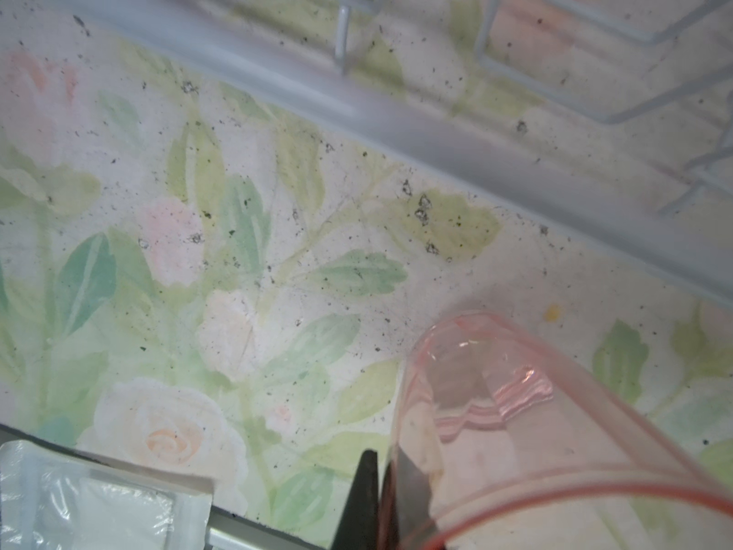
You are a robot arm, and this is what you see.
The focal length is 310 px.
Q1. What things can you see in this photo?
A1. A clear pink plastic object, a white wire rack, a clear plastic packet, a dark pointed object and a floral-patterned surface.

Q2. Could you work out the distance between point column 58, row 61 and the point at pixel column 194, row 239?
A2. 8.7 centimetres.

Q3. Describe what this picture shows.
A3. A close view of a speckled surface printed with pastel flowers and leaves, with a see-through pink plastic object at the lower right, part of a white wire rack along the top and a clear packet in the lower left corner.

